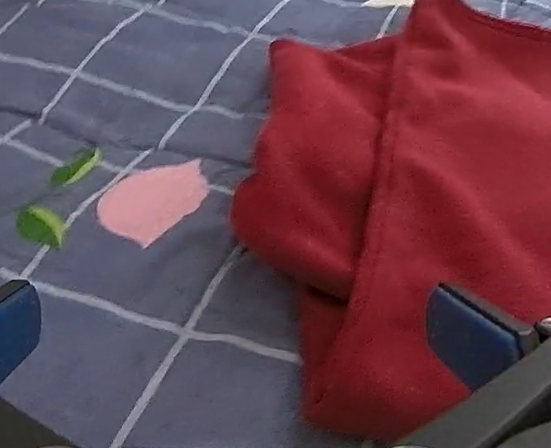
From where the camera stands, is the quilt at 31,97 or the spot at 469,221 closer?

The spot at 469,221.

How far is the spot at 177,76 from me, looking through this camera?

30.0cm.

Looking at this photo, what's the depth of the spot at 434,394?

16.8cm.

